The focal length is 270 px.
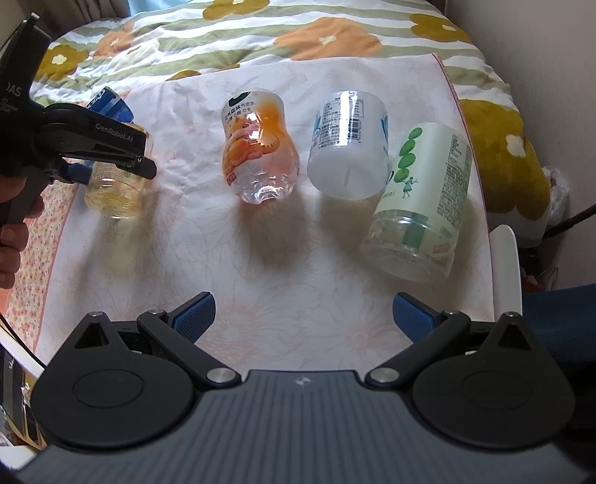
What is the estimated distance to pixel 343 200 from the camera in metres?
0.225

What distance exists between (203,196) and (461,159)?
21.4cm

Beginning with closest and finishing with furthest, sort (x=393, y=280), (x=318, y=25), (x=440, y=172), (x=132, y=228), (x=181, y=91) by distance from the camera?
(x=440, y=172) < (x=393, y=280) < (x=132, y=228) < (x=181, y=91) < (x=318, y=25)

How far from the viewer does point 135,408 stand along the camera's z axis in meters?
0.039

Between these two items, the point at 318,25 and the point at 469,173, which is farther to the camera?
the point at 318,25

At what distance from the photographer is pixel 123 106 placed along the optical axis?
259 mm

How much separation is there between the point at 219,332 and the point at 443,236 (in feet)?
0.555

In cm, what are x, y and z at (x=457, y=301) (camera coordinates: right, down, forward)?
(11.7, 5.5, 18.0)

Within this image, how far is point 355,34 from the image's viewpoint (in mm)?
613

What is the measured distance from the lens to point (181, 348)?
67 mm

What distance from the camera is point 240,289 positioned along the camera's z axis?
205 mm

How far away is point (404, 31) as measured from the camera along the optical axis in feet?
2.043

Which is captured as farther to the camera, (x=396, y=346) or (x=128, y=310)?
(x=128, y=310)

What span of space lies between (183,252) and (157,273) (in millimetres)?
31

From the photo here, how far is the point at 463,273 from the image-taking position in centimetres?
18.6

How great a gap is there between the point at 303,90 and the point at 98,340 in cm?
29.6

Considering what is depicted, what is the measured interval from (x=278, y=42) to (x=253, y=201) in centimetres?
63.6

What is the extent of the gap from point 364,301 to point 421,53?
2.149ft

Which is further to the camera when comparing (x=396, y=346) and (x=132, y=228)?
(x=132, y=228)

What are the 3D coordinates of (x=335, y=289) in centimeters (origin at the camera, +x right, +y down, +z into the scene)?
(2.4, 4.4, 19.9)

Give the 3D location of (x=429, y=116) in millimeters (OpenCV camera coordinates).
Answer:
(133, -117, 250)

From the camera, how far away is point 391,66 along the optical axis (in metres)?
0.293

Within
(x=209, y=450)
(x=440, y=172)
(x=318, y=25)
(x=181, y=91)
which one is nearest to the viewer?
(x=209, y=450)
